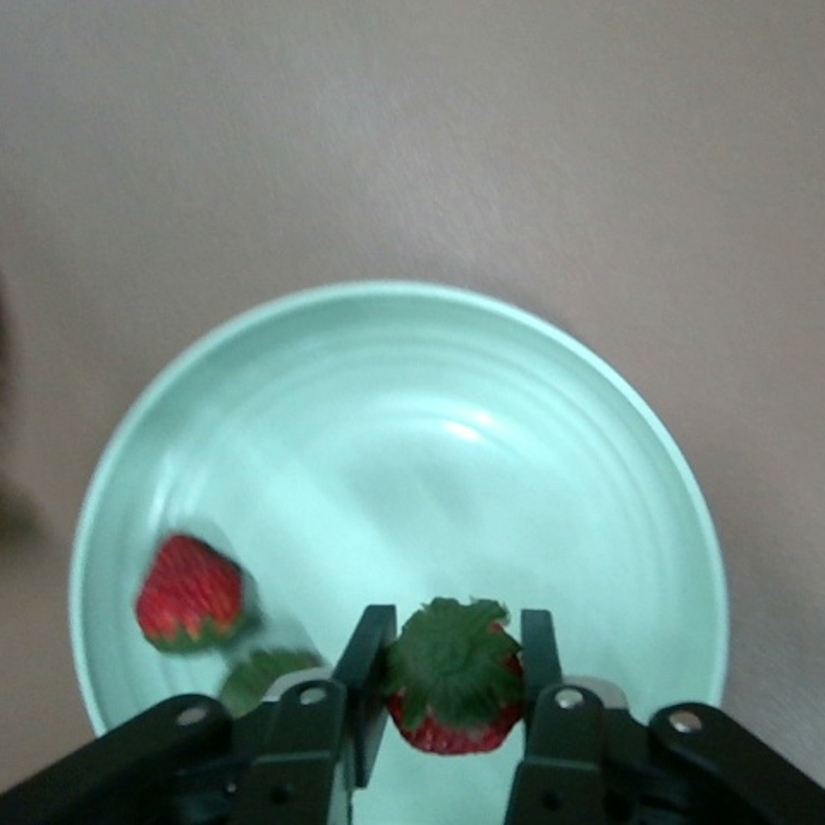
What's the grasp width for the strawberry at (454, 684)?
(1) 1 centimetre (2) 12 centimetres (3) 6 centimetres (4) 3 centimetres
4
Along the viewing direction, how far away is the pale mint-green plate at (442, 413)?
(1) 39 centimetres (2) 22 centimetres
2
